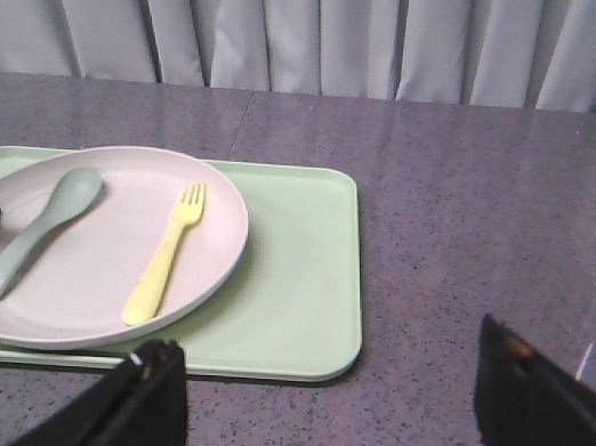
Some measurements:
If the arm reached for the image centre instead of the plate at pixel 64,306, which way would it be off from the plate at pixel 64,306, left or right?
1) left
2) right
2
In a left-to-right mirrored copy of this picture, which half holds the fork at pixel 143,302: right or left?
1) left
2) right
2
